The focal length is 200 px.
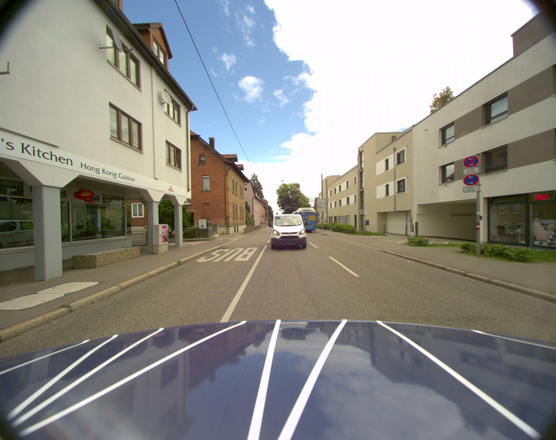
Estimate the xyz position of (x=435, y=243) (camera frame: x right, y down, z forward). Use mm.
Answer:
(10772, 1437, 13473)

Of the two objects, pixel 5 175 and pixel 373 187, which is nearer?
pixel 5 175

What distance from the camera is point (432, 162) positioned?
15.2 m

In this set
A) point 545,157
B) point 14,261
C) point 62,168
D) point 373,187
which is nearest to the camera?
point 62,168

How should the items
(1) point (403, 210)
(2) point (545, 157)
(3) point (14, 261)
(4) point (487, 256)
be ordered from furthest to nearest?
(1) point (403, 210), (2) point (545, 157), (4) point (487, 256), (3) point (14, 261)

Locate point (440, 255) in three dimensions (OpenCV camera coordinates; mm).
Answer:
(6903, 1418, 8323)

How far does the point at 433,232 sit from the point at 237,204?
22.3 m

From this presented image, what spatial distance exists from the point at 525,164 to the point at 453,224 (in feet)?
27.9

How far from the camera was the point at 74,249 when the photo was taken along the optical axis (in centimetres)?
815

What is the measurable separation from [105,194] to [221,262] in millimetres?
6995

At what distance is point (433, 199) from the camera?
15148 mm

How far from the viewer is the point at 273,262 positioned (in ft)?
26.6

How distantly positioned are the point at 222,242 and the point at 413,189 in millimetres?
17449

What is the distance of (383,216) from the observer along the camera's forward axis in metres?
24.1

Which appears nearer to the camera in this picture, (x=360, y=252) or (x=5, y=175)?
(x=5, y=175)

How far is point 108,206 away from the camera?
1010 cm

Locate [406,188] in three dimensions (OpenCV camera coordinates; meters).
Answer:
(12.07, -3.21, 18.48)

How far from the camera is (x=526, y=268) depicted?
19.8ft

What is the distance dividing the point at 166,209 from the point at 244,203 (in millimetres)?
17260

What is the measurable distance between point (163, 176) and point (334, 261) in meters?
9.50

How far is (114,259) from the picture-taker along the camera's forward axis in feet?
23.9

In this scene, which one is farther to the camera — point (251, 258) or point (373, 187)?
point (373, 187)

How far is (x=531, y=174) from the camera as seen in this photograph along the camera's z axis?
9257 millimetres
